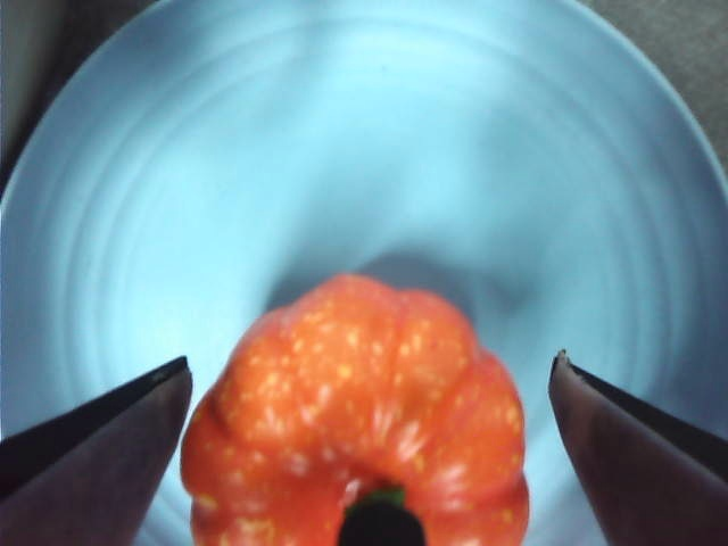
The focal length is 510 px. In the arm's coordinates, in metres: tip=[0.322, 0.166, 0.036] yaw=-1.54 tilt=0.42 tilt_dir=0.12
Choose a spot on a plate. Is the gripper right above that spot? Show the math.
Plate: at (340, 137)
Where the gripper would land: (372, 370)
Error right in the image ≈ -0.011 m
Error up in the image ≈ 0.067 m
Image right, in the arm's axes = (cos(yaw), sin(yaw)) = (cos(-1.54), sin(-1.54)) = (0.031, -1.000)
Image up, in the arm's axes = (-sin(yaw), cos(yaw)) = (1.000, 0.031)
Move = error right × image right + error up × image up = -0.011 × (0.031, -1.000) + 0.067 × (1.000, 0.031) = (0.067, 0.013) m
Target = tip + move = (0.322, 0.166) + (0.067, 0.013) = (0.389, 0.179) m
Length of the move = √(0.067² + 0.013²) = 0.068 m
Lined up (within 0.02 m)? 0.068 ≥ 0.02, so no
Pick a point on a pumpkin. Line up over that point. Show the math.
Pumpkin: at (358, 410)
Where the gripper would land: (372, 370)
Error right in the image ≈ -0.001 m
Error up in the image ≈ -0.004 m
Image right, in the arm's axes = (cos(yaw), sin(yaw)) = (cos(-1.54), sin(-1.54)) = (0.031, -1.000)
Image up, in the arm's axes = (-sin(yaw), cos(yaw)) = (1.000, 0.031)
Move = error right × image right + error up × image up = -0.001 × (0.031, -1.000) + (-0.004) × (1.000, 0.031) = (-0.004, 0.001) m
Target = tip + move = (0.322, 0.166) + (-0.004, 0.001) = (0.318, 0.167) m
Length of the move = √((-0.004)² + 0.001²) = 0.004 m
Lined up before moving (within 0.02 m)? 0.004 < 0.02, so yes
